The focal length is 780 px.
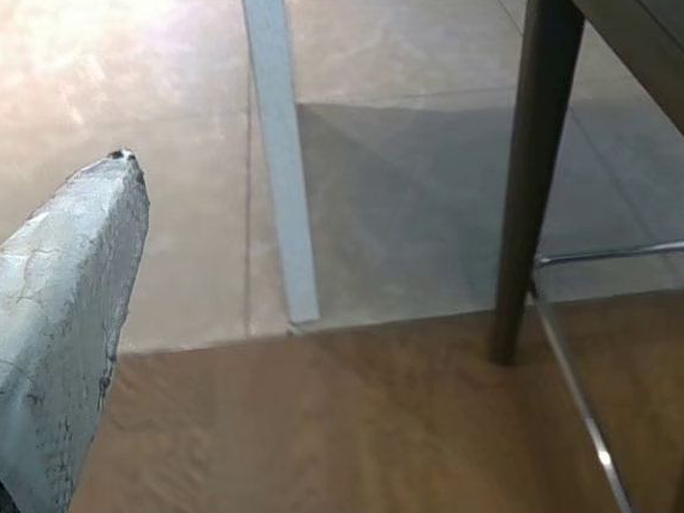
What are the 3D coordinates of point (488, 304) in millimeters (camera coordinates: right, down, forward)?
(210, 67, 1102)

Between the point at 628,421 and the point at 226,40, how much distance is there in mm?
1278

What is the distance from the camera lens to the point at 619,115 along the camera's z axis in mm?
1446

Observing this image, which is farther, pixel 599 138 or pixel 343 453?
pixel 599 138

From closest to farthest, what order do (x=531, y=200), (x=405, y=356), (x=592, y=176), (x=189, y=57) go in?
(x=531, y=200), (x=405, y=356), (x=592, y=176), (x=189, y=57)

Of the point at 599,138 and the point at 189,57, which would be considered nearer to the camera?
the point at 599,138

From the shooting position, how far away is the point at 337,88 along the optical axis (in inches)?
62.88

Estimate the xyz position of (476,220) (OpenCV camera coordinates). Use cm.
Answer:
(21.9, -6.0, 124.7)

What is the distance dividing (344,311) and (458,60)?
30.69 inches

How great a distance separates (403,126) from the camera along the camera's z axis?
57.83 inches

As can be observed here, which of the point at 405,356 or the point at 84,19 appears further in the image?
the point at 84,19

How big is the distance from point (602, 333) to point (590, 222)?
0.786 feet

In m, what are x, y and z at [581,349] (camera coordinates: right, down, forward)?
(0.321, 0.122, 1.028)

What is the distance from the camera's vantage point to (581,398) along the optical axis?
2.677 ft

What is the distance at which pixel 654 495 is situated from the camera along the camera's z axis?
864 mm

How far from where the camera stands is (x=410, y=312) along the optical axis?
110.3 cm

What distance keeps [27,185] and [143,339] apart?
1.563ft

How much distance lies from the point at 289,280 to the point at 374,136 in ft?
1.611

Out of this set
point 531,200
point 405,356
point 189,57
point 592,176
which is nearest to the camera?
point 531,200

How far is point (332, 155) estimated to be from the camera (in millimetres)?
1412

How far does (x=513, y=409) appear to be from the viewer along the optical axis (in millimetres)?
966

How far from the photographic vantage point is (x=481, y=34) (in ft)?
5.747

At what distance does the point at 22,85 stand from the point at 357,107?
0.741 m
